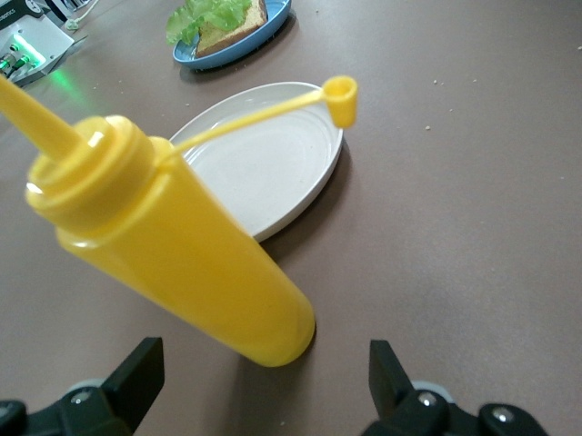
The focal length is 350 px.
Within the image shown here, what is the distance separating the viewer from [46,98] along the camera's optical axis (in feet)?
2.487

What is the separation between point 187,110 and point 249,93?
13.1cm

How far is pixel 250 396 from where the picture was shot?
0.194 metres

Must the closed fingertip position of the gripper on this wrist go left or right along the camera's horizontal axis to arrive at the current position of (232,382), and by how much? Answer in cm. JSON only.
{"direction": "left", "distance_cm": 2.4}

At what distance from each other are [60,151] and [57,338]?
0.839 feet

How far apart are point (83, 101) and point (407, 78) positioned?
23.76 inches

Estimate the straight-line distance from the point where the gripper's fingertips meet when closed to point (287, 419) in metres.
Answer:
0.046

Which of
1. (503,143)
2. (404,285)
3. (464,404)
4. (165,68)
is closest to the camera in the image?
(464,404)

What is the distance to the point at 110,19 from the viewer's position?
102.0 cm

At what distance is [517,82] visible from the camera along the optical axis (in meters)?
0.259

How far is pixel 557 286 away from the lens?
16.8 cm

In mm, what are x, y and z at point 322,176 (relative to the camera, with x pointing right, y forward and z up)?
(19, 235, 29)

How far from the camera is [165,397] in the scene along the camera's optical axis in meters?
0.214

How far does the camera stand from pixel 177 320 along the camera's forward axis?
0.247 m

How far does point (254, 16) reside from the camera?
49.6cm

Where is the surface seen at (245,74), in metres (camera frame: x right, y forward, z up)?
(-0.061, 0.447, 0.185)

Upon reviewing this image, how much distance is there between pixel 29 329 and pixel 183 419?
19.8cm

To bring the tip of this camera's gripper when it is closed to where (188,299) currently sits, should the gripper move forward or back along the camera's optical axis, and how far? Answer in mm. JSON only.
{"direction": "back", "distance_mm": 36}

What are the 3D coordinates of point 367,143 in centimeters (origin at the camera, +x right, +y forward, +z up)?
(5.9, 28.0, 6.0)

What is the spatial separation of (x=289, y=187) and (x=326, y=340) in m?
0.123

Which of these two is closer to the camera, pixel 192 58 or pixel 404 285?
pixel 404 285

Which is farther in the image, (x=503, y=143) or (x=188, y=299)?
(x=503, y=143)

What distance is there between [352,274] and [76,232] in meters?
0.155

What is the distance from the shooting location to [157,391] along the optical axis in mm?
144

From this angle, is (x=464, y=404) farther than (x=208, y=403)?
No

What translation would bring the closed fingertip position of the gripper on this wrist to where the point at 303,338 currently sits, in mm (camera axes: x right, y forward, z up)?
(16, 22, -3)

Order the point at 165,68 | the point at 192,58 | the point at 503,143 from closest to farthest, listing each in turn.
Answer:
1. the point at 503,143
2. the point at 192,58
3. the point at 165,68
